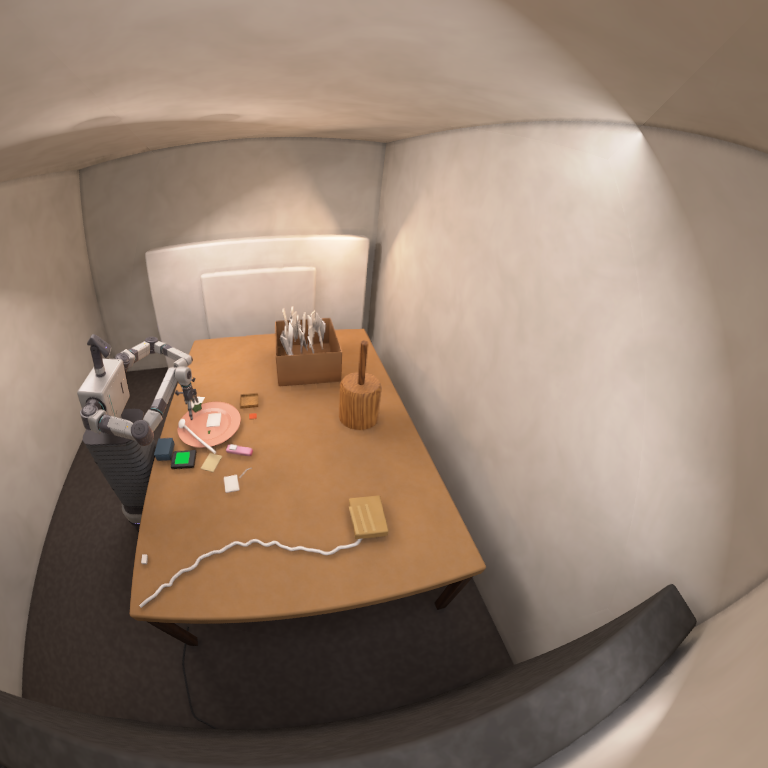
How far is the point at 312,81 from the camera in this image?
0.91 m

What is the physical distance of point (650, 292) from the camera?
30.76 inches

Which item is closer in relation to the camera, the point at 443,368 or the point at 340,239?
the point at 443,368

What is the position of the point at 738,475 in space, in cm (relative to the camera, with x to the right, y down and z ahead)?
(96.8, 25.0, 50.5)

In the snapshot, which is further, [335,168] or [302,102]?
[335,168]

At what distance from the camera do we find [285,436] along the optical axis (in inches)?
77.48

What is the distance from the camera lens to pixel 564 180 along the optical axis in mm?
1018

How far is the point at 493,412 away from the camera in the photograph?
5.671 ft

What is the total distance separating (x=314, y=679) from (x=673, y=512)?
6.349 feet

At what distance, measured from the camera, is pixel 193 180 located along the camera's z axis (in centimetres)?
252.2

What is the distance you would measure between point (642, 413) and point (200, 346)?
3.18 metres

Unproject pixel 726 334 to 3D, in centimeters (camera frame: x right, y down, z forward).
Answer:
(92.3, -13.3, 54.4)

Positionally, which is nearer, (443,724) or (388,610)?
(443,724)

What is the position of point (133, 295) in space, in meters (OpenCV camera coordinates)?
(-2.873, -1.015, 2.957)

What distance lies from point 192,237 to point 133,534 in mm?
2884

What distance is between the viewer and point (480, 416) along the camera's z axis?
1858mm

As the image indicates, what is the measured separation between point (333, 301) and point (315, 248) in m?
0.63

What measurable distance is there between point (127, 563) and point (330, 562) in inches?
66.79

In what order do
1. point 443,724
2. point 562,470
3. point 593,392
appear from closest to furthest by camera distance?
point 443,724 < point 593,392 < point 562,470

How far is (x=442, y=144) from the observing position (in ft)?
6.07

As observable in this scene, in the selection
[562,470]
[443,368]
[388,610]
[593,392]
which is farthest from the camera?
[443,368]

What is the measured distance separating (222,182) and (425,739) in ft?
12.87

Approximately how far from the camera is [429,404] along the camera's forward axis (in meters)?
2.54
